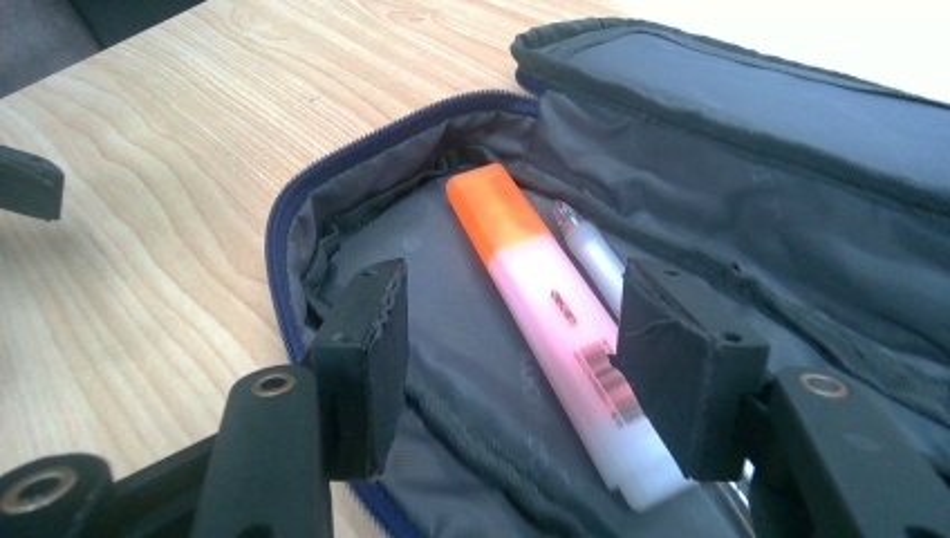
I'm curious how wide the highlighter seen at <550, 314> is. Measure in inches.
roughly 1.0 inches
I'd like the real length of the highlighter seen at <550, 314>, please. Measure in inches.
roughly 4.7 inches
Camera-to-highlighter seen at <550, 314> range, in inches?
roughly 5.6 inches
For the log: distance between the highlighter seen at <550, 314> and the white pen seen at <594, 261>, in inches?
roughly 1.1 inches
